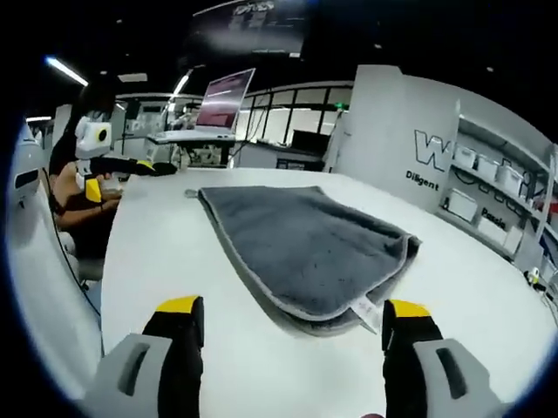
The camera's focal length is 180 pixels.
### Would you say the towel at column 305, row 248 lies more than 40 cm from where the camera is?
Nope

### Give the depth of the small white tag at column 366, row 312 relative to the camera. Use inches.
6.6

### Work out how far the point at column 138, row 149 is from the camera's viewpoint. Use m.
2.079

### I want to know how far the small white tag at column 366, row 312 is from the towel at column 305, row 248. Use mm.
114

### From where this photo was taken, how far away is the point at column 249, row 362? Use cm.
10.1

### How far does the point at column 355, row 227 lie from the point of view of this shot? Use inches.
13.5

